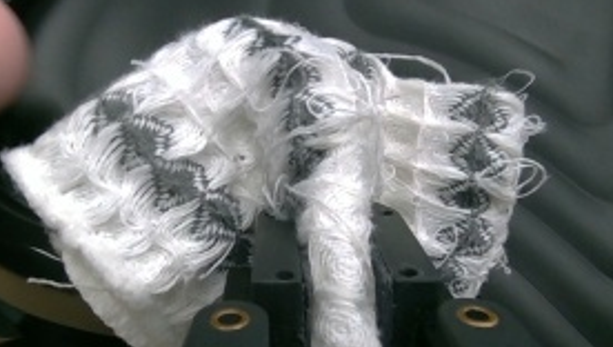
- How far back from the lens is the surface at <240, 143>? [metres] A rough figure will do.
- 0.10 m.
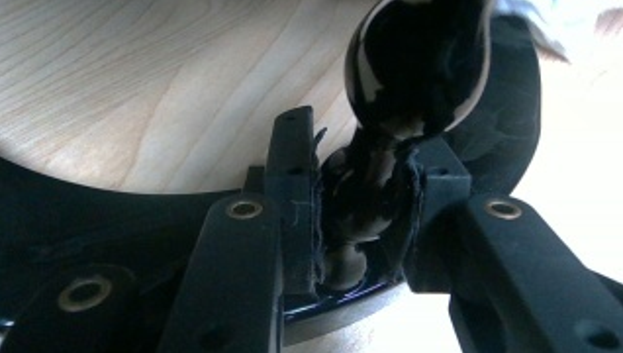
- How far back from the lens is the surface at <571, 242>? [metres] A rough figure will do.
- 0.14 m.
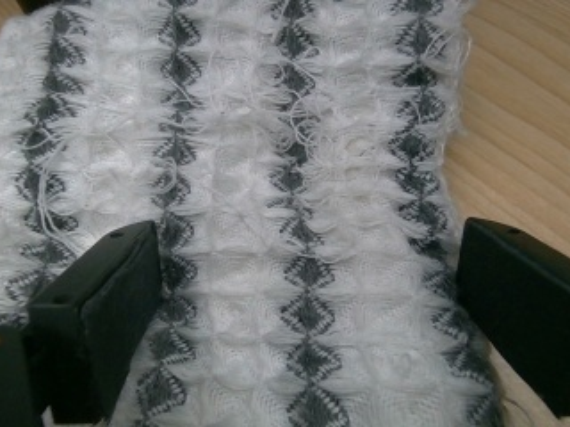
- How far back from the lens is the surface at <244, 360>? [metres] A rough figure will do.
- 0.09 m.
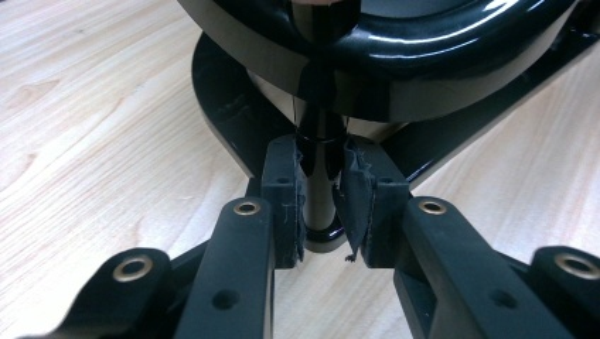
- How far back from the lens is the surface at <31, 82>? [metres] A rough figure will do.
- 0.24 m.
